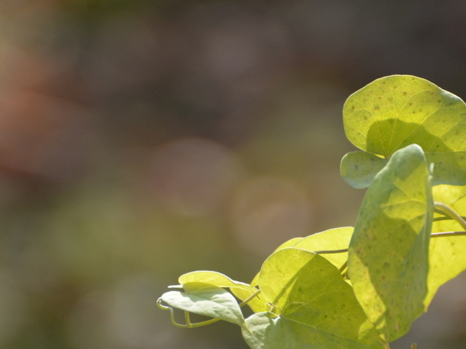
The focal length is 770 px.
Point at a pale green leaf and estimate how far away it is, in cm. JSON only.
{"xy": [393, 244], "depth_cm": 18.0}
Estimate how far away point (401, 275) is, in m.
0.18
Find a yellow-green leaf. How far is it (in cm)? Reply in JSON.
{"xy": [419, 125], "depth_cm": 21.0}
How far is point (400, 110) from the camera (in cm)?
21.0
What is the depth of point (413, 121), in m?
0.21
